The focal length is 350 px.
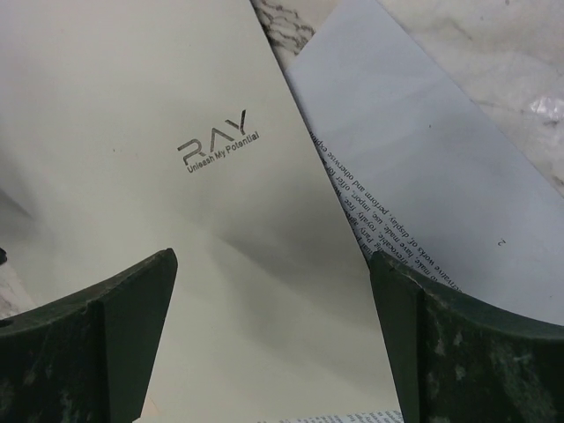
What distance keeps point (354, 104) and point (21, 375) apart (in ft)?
0.40

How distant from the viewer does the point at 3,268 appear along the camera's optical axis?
29.0 cm

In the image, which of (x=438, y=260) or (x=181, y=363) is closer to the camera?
(x=438, y=260)

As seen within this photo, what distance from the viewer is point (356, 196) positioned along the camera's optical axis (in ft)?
0.47

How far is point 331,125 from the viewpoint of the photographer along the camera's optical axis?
0.14 metres

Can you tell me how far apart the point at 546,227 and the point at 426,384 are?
0.241ft

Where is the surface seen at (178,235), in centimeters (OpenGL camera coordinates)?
(-5.5, -1.1, -18.0)

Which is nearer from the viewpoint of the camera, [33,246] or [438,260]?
[438,260]

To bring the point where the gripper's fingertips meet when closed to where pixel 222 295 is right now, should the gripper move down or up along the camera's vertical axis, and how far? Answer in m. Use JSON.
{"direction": "down", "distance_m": 0.025}

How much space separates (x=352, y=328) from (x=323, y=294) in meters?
0.02

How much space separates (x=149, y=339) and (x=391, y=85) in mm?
124

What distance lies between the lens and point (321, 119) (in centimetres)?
13.7

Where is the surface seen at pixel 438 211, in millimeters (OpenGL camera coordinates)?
(59, 1, -132)

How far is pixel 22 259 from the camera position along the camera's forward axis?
244 mm

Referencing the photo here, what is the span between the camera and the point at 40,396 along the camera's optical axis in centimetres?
6.8

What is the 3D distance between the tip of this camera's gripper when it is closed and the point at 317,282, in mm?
29

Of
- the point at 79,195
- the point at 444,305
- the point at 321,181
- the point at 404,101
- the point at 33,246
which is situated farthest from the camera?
the point at 33,246

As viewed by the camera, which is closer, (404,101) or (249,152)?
(404,101)

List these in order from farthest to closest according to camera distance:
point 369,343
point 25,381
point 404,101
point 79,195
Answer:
point 79,195 > point 369,343 > point 404,101 > point 25,381

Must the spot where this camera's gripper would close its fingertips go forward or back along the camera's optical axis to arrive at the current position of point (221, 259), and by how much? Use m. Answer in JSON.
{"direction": "forward", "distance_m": 0.030}

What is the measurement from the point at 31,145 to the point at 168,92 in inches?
4.42

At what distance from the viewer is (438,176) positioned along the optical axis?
12.7cm

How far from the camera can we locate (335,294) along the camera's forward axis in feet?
0.53

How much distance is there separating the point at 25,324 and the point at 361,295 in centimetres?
12.4

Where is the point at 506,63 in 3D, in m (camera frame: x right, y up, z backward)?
(0.070, 0.048, -0.108)

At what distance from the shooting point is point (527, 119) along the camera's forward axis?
0.363 ft

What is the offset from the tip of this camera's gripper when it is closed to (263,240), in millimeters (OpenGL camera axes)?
(-5, 7, -18)
